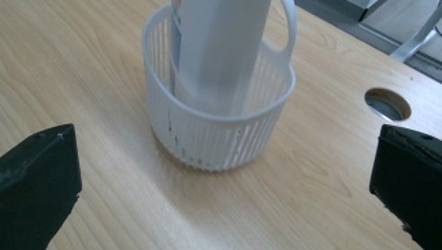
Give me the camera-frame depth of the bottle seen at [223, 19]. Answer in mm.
approximately 162 mm
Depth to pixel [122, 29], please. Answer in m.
approximately 0.371 m
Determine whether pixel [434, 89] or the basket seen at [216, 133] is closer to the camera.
the basket seen at [216, 133]
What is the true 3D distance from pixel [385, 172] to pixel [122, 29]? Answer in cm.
approximately 36.0 cm
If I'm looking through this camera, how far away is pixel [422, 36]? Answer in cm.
approximately 137.3 cm
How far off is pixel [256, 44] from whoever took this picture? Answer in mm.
approximately 181 mm
